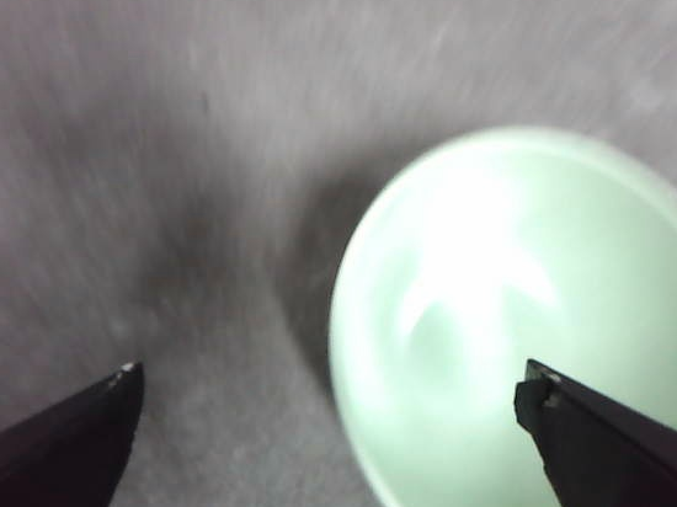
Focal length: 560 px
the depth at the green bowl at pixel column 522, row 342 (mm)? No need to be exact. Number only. 236
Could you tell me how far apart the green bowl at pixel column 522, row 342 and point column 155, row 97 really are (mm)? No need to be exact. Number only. 186
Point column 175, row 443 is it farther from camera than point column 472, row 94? No.
